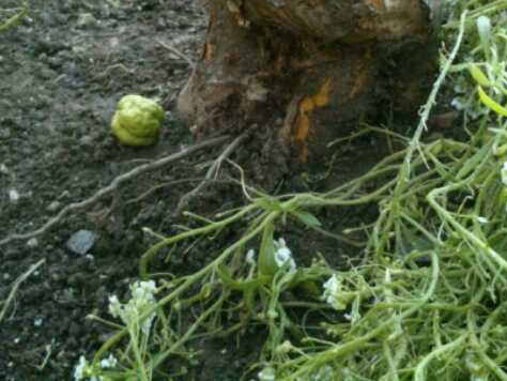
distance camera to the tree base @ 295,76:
0.877 m
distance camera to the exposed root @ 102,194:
0.879 m
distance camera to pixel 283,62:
0.876 m
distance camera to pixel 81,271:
0.866 m
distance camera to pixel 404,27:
0.849 m
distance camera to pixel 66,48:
0.979 m
